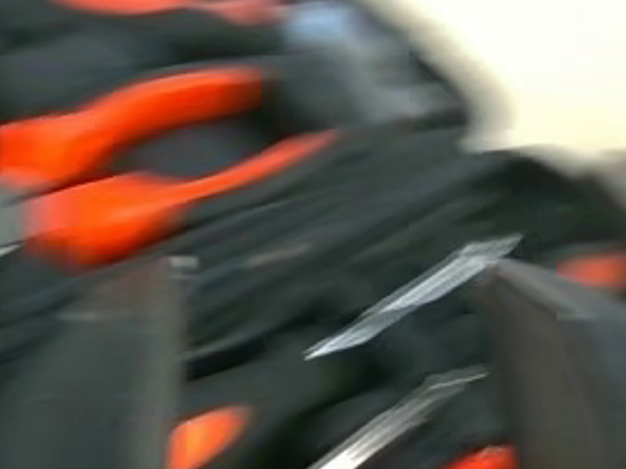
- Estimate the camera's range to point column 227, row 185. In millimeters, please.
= 223
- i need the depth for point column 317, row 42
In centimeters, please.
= 31.1
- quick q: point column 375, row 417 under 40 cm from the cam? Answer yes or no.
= yes
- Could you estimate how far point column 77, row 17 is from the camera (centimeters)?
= 24.8
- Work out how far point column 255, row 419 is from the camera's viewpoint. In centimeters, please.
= 17.9
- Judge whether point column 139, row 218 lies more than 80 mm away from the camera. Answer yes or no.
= yes
